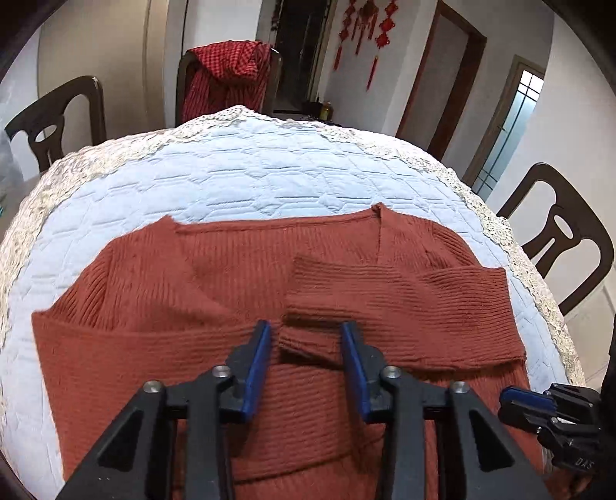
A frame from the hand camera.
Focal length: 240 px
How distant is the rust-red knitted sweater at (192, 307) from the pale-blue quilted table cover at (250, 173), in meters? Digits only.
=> 0.165
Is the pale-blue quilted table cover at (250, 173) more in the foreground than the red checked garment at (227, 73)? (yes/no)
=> yes
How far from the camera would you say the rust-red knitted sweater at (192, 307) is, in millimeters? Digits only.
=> 120
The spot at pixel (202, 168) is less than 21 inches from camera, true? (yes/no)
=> yes
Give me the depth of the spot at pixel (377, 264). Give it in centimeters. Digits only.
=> 16.8
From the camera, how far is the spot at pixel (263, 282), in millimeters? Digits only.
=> 144
